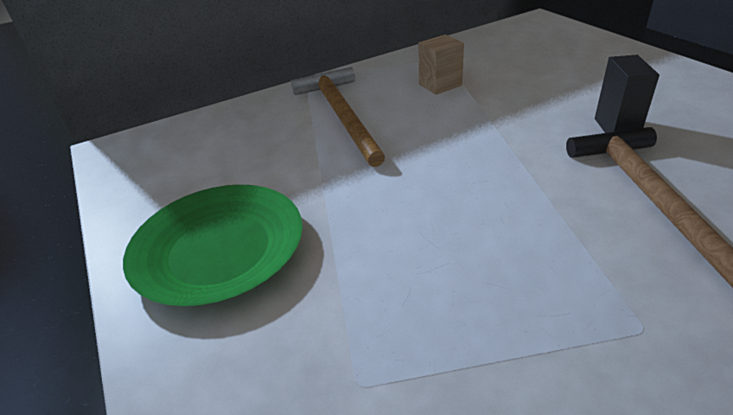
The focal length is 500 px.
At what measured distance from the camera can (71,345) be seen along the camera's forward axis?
56.45 inches

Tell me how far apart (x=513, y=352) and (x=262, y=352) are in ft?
0.748

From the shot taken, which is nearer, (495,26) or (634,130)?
(634,130)

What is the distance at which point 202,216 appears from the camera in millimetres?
619

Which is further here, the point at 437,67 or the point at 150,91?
the point at 150,91

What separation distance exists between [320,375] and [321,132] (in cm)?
42.2

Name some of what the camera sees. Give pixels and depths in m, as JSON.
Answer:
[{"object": "plate", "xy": [212, 245], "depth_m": 0.581}, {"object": "block", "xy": [441, 64], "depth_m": 0.809}, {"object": "box", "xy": [626, 93], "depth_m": 0.644}, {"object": "hammer", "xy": [342, 109], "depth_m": 0.771}]

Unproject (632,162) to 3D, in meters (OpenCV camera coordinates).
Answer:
(0.325, -0.055, 0.610)

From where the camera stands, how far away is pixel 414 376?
433mm

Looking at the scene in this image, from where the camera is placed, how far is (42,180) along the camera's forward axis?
6.998 feet

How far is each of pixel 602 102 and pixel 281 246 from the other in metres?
0.493

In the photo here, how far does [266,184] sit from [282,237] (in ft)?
0.420

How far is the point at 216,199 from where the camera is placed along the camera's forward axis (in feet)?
2.074

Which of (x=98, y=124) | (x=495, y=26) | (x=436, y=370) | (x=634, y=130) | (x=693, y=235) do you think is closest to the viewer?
(x=436, y=370)

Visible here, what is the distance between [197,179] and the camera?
69.7 centimetres

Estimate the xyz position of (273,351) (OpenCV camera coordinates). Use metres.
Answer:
(-0.086, 0.134, 0.465)

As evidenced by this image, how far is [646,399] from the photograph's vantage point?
0.401 meters

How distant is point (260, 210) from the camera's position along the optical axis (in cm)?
61.6
